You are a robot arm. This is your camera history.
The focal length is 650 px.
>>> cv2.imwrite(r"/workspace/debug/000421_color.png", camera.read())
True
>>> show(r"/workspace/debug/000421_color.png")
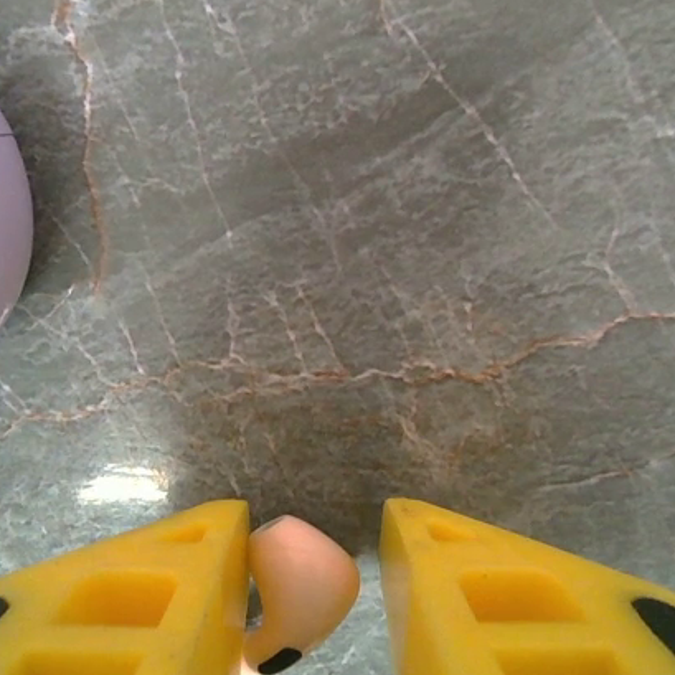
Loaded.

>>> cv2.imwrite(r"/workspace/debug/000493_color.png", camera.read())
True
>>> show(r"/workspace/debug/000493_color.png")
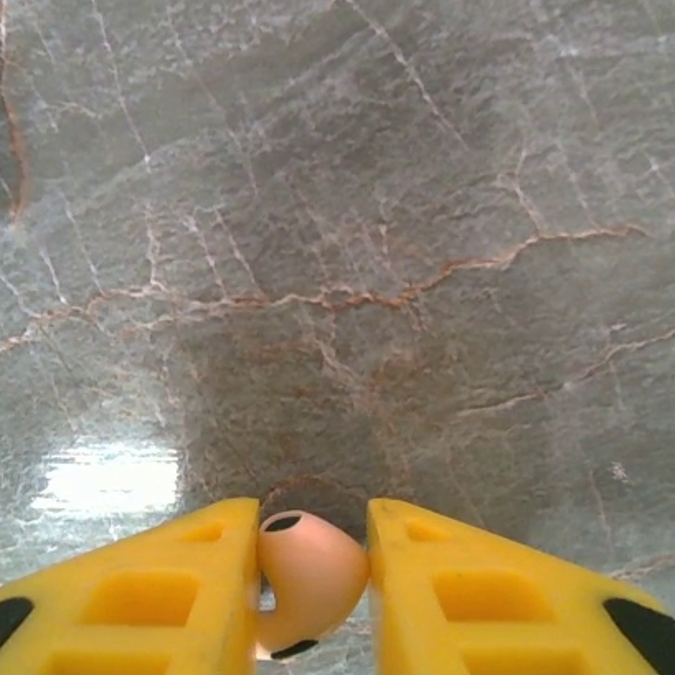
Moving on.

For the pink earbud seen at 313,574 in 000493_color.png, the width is 13 mm.
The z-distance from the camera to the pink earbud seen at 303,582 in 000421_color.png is 87 mm.
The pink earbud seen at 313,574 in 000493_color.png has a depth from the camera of 85 mm.
